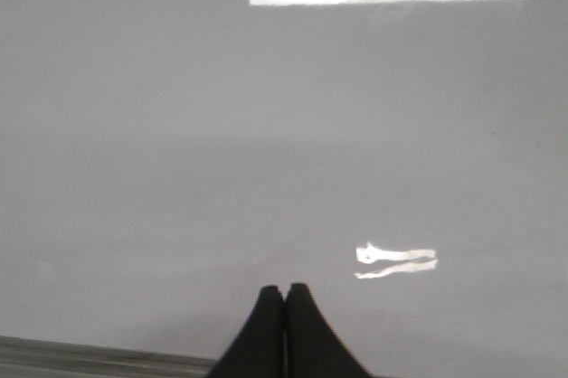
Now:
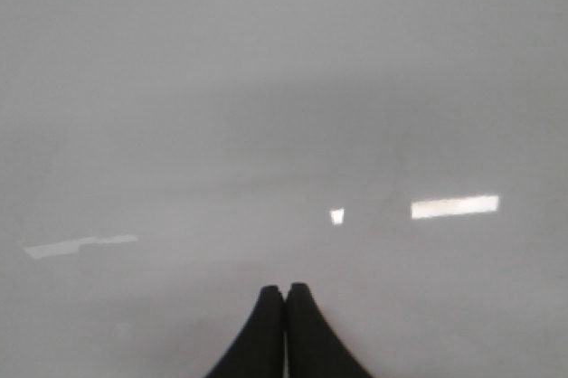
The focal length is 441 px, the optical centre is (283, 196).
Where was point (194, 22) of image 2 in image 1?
out of view
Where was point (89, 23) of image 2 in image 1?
out of view
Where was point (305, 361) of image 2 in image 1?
on the gripper
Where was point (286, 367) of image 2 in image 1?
on the gripper
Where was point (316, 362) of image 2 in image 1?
on the gripper
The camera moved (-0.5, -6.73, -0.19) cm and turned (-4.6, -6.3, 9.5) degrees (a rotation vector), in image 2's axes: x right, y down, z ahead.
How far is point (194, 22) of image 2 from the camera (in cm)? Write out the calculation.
Same point in image 1: out of view, so can't triangulate
Depth by eye ≈ 17.9 cm
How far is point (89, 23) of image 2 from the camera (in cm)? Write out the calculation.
Same point in image 1: out of view, so can't triangulate
Depth by eye ≈ 18.6 cm
